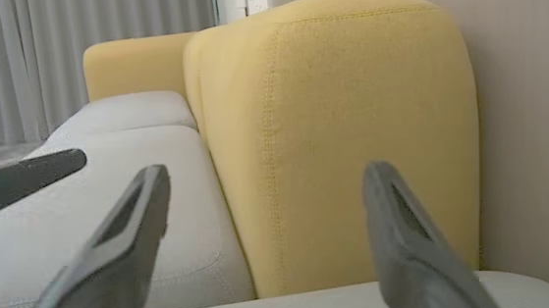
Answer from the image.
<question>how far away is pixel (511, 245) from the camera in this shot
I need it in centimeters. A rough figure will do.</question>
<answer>Approx. 63 centimetres.</answer>
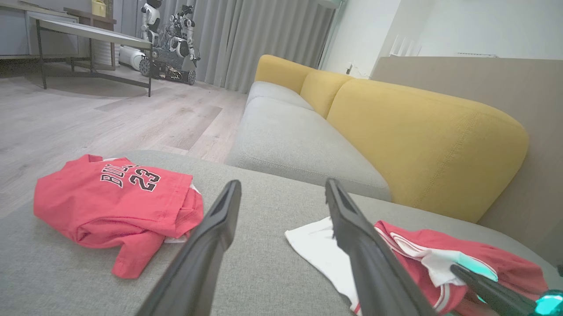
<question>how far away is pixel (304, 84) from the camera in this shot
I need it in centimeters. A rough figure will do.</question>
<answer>Approx. 266 centimetres.</answer>
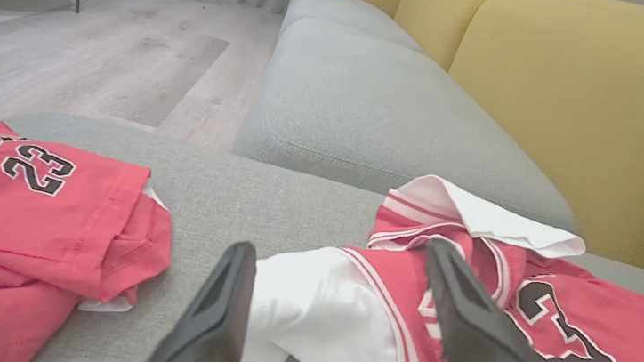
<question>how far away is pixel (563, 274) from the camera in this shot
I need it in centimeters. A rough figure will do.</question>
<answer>Approx. 33 centimetres.</answer>
